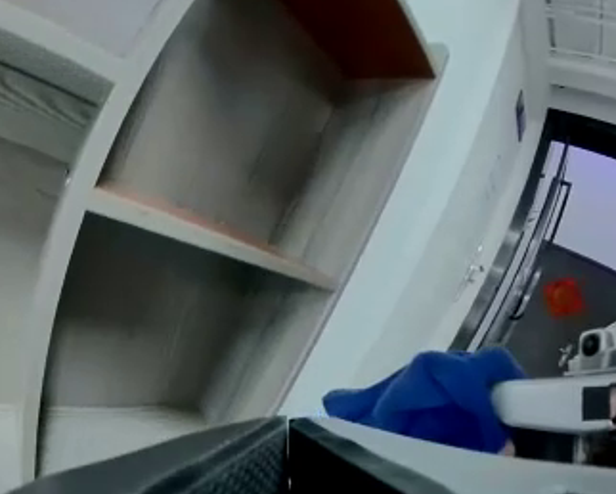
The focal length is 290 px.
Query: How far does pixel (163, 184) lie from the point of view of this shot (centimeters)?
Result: 27 centimeters
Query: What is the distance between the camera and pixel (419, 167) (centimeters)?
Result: 63 centimeters
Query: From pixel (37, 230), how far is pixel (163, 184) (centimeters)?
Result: 13 centimeters
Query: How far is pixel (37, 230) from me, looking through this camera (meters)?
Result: 0.20 meters
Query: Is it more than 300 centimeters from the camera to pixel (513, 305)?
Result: no
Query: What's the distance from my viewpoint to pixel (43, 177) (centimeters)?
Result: 19 centimeters
